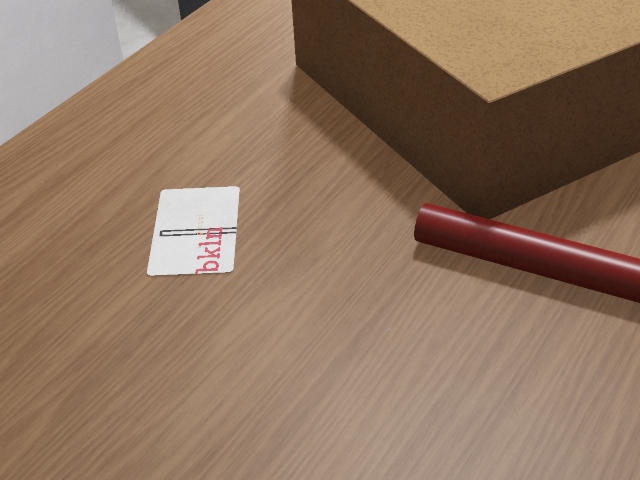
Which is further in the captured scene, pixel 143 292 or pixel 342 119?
pixel 342 119

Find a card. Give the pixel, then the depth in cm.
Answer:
(195, 232), 63.9 cm

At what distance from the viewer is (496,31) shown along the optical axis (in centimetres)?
63.2

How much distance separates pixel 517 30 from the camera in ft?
2.073

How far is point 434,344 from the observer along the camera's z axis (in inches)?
21.94

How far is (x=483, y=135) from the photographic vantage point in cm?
59.0

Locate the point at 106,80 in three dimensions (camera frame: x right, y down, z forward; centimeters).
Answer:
(-17.1, -12.8, 78.7)

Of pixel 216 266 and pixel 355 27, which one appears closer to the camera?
pixel 216 266

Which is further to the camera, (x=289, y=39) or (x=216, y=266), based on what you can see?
(x=289, y=39)

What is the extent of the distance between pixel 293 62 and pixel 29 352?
34.2 cm

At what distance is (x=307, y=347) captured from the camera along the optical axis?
56.0cm

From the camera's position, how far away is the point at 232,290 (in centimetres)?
59.8

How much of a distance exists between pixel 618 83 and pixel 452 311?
0.616ft

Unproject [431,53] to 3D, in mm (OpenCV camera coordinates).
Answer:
(70, -117, 615)

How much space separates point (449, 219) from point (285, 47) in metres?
0.280

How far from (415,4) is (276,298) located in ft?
0.742

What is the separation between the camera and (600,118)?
2.091 ft

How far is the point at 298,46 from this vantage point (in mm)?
773
